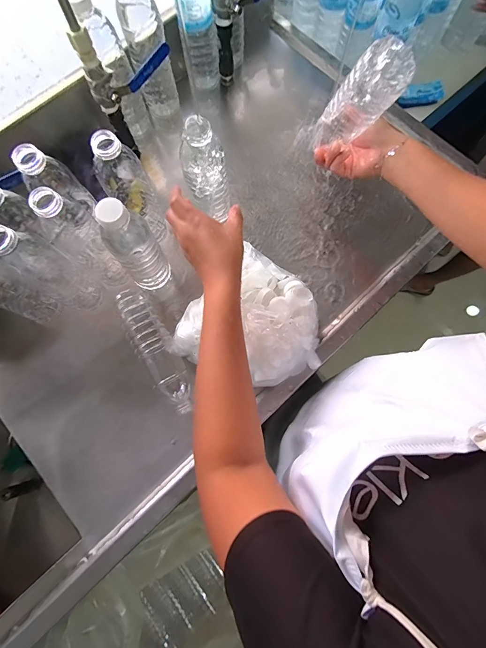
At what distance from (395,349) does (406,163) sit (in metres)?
1.24

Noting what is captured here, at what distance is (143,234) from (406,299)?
1349 millimetres

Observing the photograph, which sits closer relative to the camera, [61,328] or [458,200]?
[458,200]

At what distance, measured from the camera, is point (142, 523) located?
1.520ft

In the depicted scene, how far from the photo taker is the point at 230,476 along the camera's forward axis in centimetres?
29.5

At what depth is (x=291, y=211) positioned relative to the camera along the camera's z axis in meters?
0.58

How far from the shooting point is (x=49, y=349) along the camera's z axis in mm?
526

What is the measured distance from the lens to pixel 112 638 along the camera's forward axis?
2.152ft

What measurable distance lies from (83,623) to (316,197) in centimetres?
97.9

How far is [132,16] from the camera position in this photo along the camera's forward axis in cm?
47.6

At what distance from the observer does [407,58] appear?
13.75 inches

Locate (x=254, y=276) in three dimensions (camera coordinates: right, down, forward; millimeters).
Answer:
(18, -72, 491)

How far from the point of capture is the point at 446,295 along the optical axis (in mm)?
1404

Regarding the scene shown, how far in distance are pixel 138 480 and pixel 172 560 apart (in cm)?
60.4

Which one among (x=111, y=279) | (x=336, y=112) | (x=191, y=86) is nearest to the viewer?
(x=336, y=112)

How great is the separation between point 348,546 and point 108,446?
0.42 metres

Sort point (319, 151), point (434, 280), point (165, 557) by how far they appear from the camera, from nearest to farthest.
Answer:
point (319, 151) < point (165, 557) < point (434, 280)

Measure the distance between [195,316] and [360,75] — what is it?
350 millimetres

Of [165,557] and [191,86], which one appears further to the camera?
[165,557]

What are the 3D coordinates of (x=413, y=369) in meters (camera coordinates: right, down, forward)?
(0.167, 0.045, 0.313)

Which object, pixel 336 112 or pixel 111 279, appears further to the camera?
pixel 111 279

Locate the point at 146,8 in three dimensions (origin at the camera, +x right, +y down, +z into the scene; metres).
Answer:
(-0.143, -0.466, 0.472)

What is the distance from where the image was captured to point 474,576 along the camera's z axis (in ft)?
0.51
